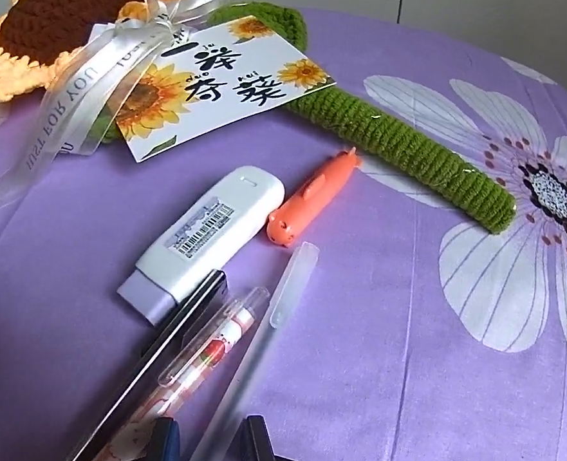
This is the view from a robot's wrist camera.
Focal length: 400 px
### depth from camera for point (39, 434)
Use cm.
10.7cm

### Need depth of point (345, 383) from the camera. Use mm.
130mm

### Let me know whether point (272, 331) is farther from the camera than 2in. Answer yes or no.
yes

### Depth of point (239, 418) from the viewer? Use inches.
4.7in

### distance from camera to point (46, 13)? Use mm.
216mm

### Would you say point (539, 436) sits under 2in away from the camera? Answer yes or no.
no

